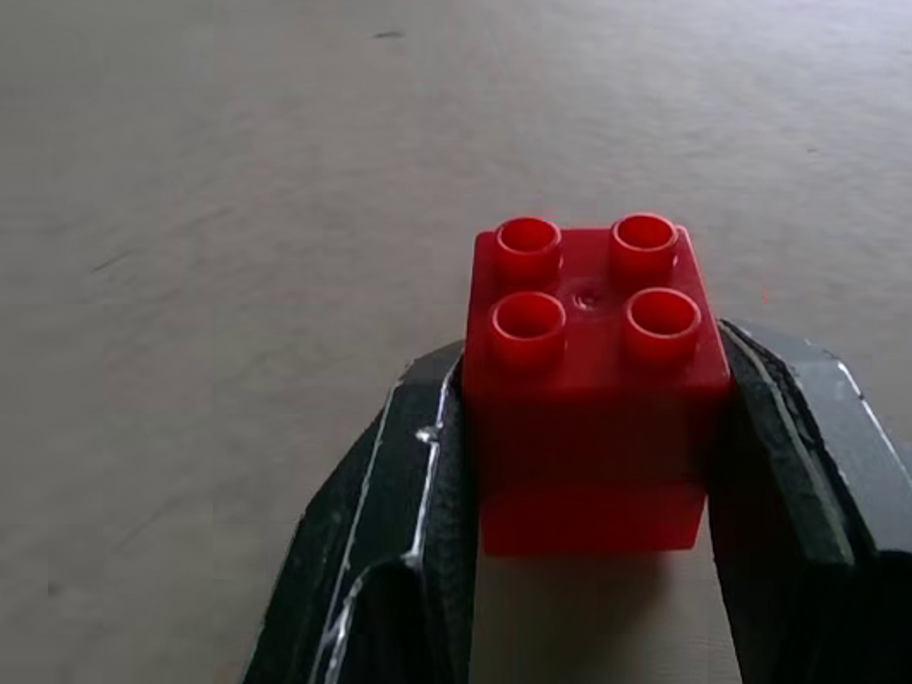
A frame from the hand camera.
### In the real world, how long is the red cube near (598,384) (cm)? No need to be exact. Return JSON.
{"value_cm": 5}

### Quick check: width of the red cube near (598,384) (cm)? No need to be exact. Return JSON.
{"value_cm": 3}

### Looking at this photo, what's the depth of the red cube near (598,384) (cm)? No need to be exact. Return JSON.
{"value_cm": 8}

